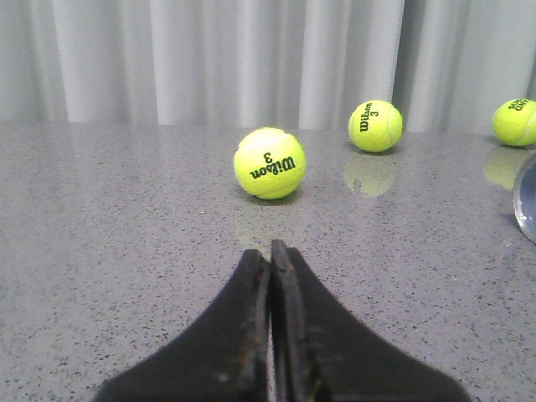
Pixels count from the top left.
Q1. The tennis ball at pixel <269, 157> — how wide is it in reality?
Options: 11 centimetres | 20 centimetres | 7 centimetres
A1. 7 centimetres

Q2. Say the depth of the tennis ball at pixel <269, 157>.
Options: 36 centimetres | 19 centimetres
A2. 36 centimetres

